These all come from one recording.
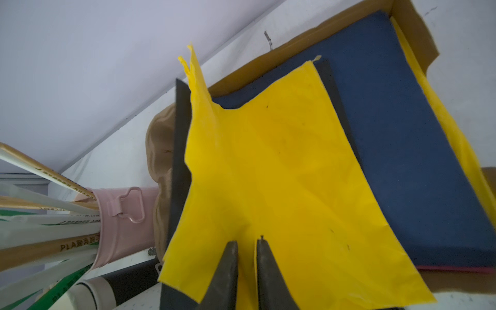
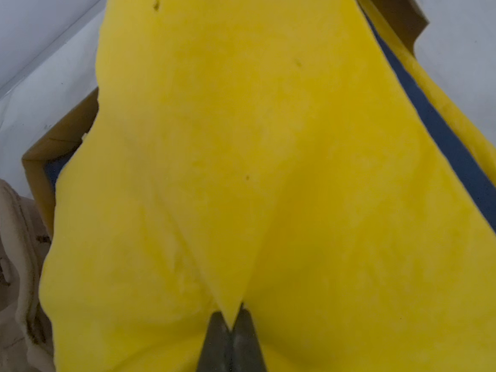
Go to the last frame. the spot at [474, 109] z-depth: 0.161 m
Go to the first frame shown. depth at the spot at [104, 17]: 0.239 m
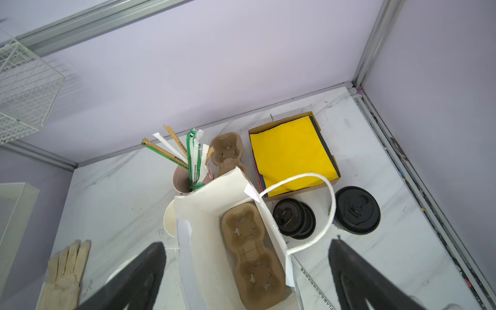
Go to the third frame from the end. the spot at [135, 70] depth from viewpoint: 0.327 m
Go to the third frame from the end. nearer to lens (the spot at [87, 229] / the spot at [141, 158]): the spot at [87, 229]
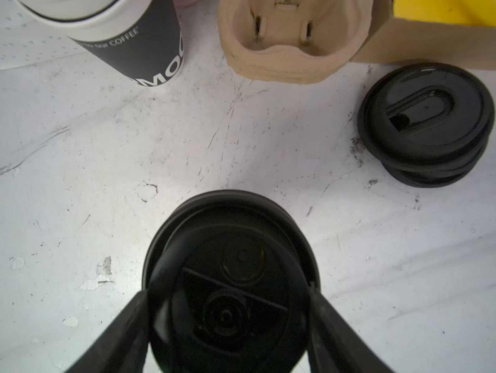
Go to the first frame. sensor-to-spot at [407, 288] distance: 0.122 m
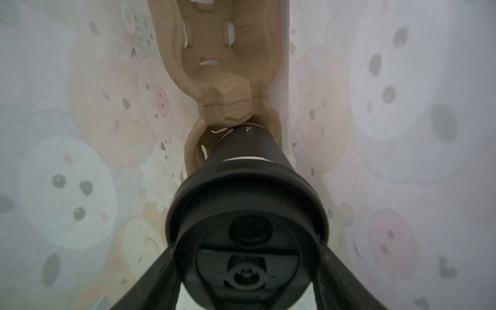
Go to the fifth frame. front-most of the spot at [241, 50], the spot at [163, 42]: the spot at [163, 42]
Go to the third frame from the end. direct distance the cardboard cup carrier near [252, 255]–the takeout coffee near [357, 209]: 0.254 m
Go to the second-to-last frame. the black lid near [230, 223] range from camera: 0.086 m
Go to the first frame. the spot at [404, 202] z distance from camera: 0.136 m
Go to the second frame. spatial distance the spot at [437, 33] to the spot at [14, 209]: 0.272 m
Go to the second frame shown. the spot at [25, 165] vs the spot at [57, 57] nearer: the spot at [25, 165]
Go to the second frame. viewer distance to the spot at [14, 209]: 0.173 m
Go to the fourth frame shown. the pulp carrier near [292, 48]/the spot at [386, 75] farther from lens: the spot at [386, 75]
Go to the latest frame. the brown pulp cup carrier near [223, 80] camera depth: 0.126 m
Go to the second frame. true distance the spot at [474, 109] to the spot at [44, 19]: 0.317 m
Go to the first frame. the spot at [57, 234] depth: 0.147 m
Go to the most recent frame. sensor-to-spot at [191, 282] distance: 0.070 m
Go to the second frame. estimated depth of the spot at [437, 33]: 0.164 m
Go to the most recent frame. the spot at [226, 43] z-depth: 0.145 m
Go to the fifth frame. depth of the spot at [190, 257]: 0.066 m
